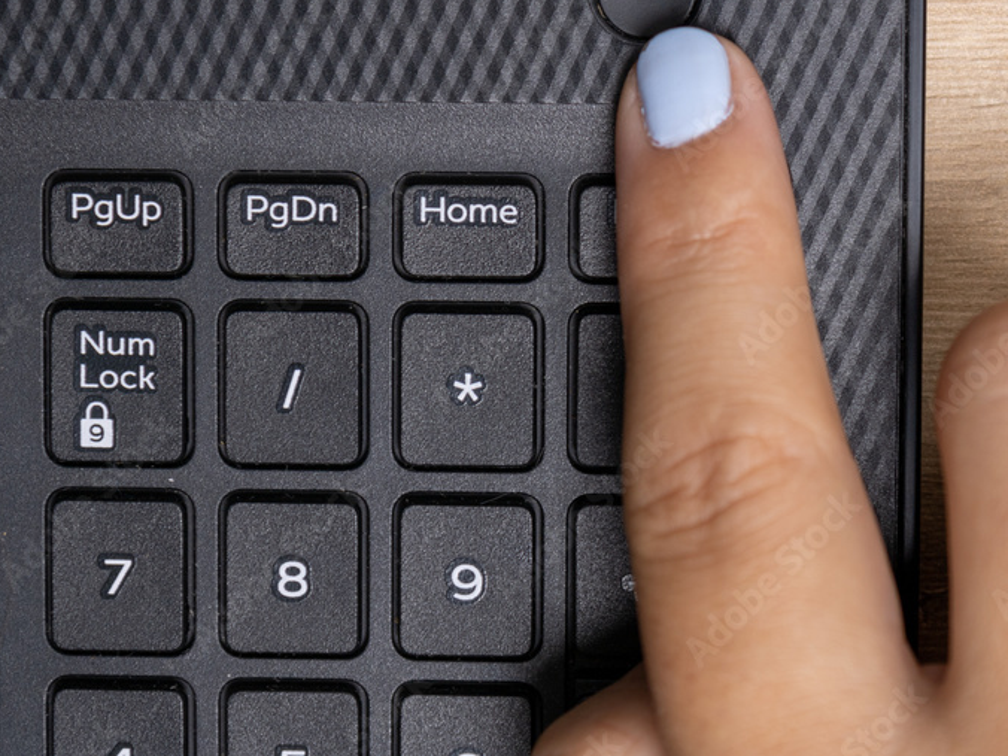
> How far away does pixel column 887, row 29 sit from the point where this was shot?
17.8 centimeters
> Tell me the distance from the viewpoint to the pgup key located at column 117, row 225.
17.9 centimeters
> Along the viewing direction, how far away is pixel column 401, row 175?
17.9 centimeters
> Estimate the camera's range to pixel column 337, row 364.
17.9 centimeters
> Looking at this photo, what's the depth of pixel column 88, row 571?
18.0 centimeters
